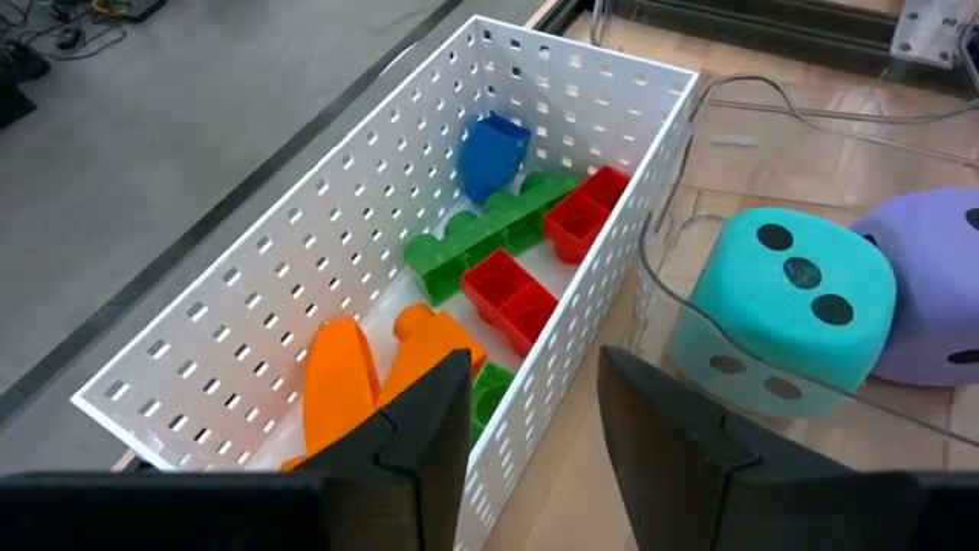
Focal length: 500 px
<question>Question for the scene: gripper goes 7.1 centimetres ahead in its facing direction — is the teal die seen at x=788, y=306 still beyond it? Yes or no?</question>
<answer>yes</answer>
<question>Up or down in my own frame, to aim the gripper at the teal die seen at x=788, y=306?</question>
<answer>down</answer>
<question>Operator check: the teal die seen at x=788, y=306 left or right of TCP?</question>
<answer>right</answer>
